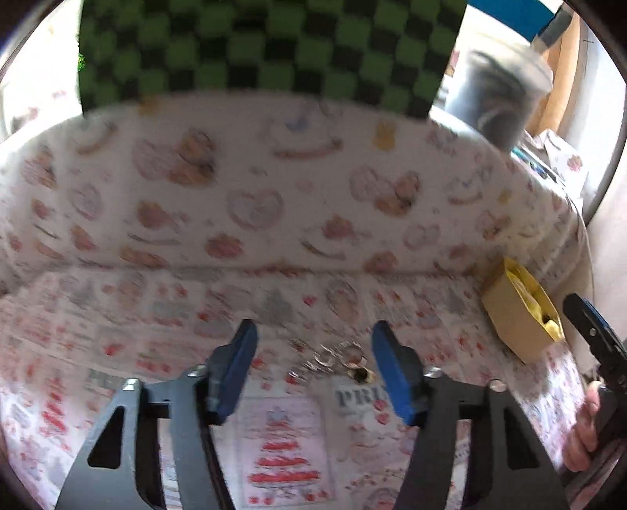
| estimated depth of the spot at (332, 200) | 154 mm |
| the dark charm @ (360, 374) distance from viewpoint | 152 mm |
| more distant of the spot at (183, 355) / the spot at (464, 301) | the spot at (464, 301) |
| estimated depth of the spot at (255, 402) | 127 mm |
